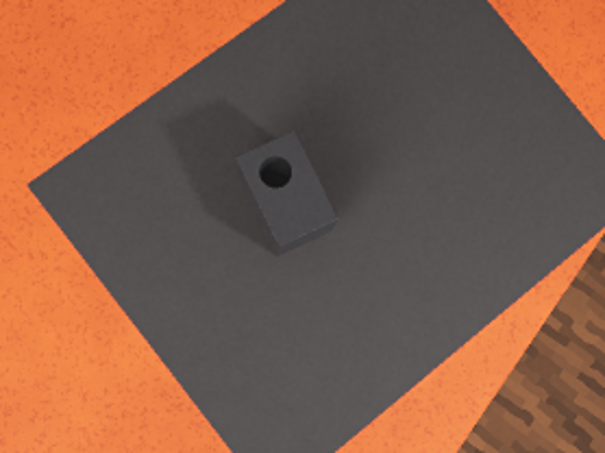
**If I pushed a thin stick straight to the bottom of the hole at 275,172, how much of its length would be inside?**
39 millimetres

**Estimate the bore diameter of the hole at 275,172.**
21 millimetres

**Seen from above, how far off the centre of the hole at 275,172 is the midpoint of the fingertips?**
143 millimetres

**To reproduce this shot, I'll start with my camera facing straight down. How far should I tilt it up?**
11 deg

